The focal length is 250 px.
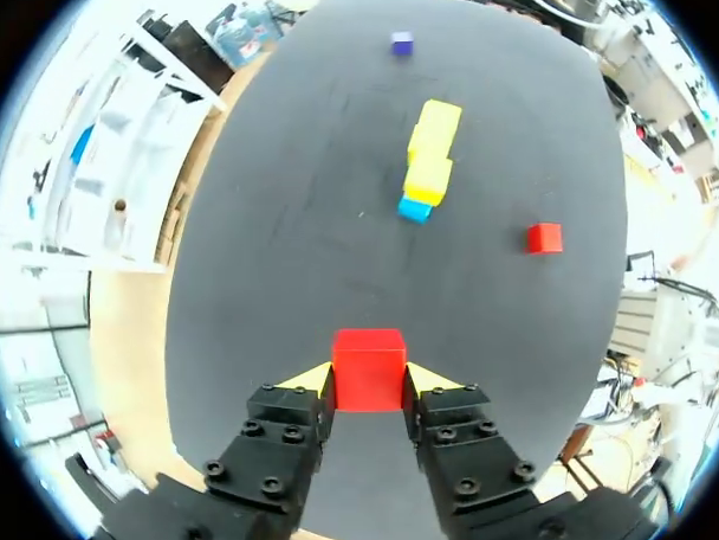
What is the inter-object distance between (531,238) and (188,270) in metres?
0.472

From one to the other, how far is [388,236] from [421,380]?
0.658ft

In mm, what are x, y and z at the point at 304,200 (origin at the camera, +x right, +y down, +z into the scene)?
(-68, -84, 292)

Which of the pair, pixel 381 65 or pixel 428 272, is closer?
pixel 428 272

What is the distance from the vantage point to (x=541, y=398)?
8.84 inches

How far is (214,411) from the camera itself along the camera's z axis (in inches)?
11.94

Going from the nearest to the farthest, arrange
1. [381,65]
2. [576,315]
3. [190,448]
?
[576,315] → [381,65] → [190,448]

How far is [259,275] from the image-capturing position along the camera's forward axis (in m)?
0.297

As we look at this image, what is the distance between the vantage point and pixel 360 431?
0.869 ft

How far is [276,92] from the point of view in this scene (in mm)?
315

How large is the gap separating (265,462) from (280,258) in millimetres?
263

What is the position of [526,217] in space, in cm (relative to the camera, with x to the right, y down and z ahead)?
(19.7, -6.3, 24.2)

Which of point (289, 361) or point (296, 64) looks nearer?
point (289, 361)

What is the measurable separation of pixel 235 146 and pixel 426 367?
0.408m

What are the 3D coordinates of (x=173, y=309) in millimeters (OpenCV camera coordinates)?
(-310, 65, 326)

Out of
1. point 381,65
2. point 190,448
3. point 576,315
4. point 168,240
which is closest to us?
point 576,315

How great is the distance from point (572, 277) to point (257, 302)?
403 mm

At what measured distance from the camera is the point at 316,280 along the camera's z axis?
0.283 metres

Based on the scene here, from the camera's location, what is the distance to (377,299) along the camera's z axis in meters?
0.270

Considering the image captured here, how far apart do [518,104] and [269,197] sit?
1.248ft

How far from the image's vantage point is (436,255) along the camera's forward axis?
26.1cm

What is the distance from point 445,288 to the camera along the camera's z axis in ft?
0.845

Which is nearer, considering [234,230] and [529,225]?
[529,225]
